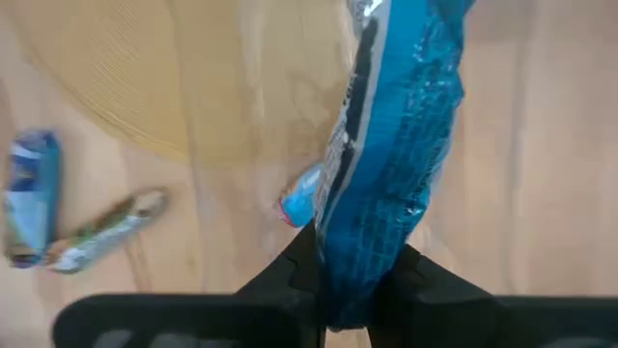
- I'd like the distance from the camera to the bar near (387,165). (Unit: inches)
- It's about 2in away.
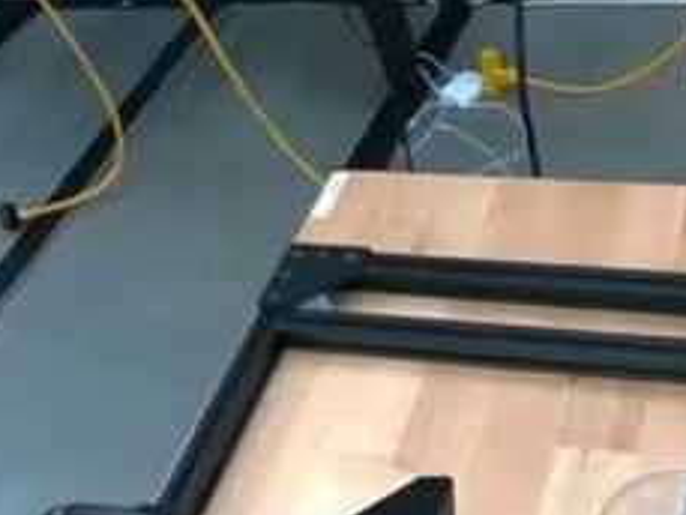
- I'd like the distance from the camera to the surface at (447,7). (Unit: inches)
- It's about 107in away.
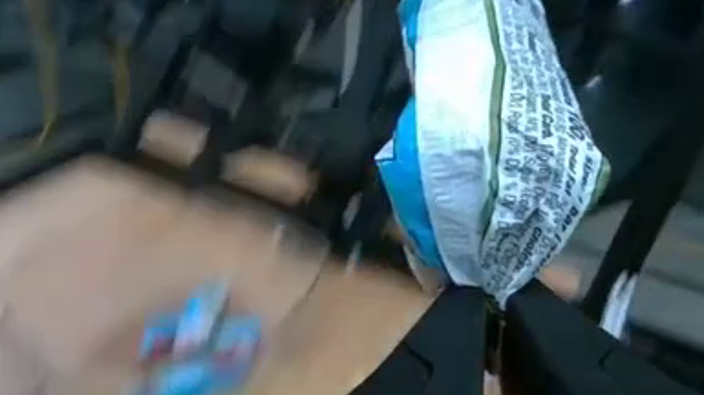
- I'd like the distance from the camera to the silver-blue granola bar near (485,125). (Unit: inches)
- It's about 4in away.
